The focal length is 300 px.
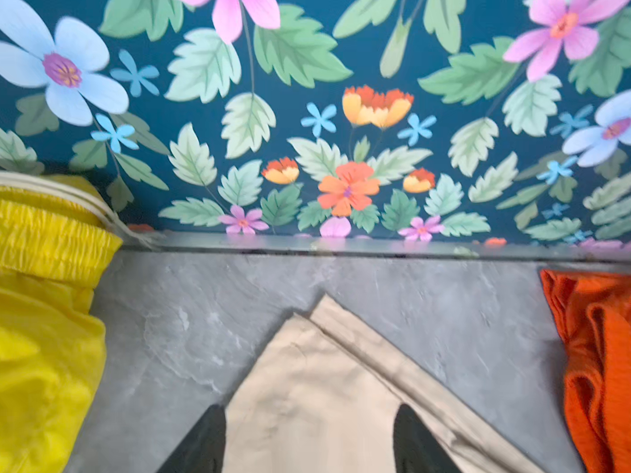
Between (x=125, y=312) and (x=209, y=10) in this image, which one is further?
(x=125, y=312)

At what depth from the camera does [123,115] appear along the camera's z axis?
0.864 ft

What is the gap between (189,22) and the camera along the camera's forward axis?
0.214 metres

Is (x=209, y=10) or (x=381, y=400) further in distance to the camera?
(x=381, y=400)

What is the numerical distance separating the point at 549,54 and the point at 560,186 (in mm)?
185

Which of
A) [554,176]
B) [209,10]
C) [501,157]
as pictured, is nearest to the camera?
[209,10]

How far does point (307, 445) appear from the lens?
10.99 inches

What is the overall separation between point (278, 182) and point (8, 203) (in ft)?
0.726

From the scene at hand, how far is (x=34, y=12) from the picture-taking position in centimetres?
20.2

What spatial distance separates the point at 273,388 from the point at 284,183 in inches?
8.08

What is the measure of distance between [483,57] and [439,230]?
0.741 ft

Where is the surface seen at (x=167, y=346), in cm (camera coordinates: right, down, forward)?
(-15.4, 10.7, 30.5)

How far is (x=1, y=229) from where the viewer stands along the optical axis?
0.206 m

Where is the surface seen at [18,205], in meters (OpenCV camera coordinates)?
(-0.218, -0.021, 0.218)

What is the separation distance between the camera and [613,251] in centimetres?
49.3

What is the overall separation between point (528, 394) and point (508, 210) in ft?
0.696

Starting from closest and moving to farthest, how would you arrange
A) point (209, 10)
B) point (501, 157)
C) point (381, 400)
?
point (209, 10)
point (381, 400)
point (501, 157)

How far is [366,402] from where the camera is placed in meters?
0.306

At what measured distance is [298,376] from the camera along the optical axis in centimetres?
30.9

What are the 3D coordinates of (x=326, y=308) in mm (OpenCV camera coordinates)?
(12, 80, 351)

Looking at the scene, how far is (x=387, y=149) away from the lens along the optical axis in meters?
0.312

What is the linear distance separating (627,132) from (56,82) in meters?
0.525

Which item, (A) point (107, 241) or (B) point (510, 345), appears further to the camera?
(B) point (510, 345)
